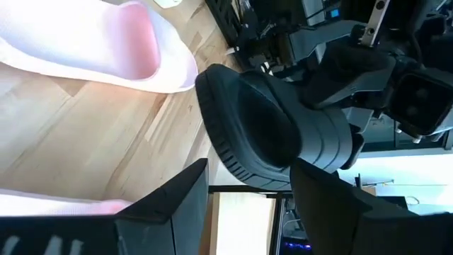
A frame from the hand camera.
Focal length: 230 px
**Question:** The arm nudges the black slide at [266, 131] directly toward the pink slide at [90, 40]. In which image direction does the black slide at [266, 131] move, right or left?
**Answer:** Left

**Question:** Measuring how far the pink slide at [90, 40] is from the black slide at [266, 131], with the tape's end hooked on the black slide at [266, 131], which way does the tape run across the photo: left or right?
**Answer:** Left

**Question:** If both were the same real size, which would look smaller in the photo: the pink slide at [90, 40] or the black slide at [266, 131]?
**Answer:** The pink slide

